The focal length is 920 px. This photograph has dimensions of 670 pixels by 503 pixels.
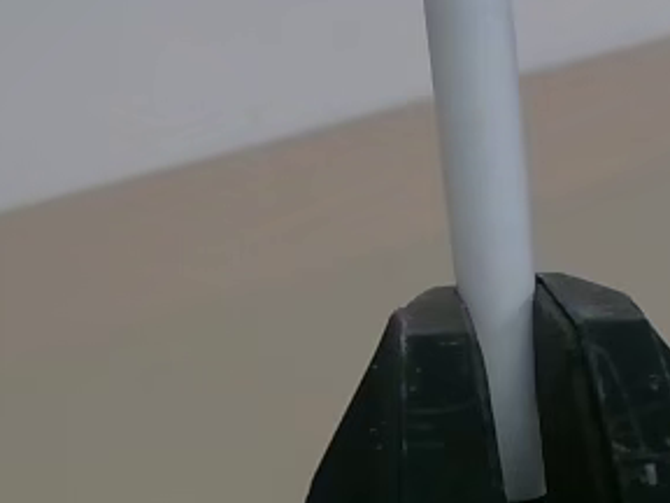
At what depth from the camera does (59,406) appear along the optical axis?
36.9cm

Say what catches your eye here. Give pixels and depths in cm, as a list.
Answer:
- dark-capped marker [475,115]: 8.9 cm

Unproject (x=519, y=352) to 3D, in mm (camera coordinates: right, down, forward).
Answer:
(18, 10, 90)

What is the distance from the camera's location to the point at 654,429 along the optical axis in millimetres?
67

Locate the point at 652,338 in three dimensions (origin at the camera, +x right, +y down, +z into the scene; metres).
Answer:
(0.026, 0.007, 0.075)

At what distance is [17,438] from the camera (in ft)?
1.161

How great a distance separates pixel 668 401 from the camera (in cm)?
6.9

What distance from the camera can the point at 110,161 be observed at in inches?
23.41

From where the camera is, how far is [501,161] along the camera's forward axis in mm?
89

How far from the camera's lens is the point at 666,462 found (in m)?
0.065

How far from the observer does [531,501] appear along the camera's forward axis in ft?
0.290
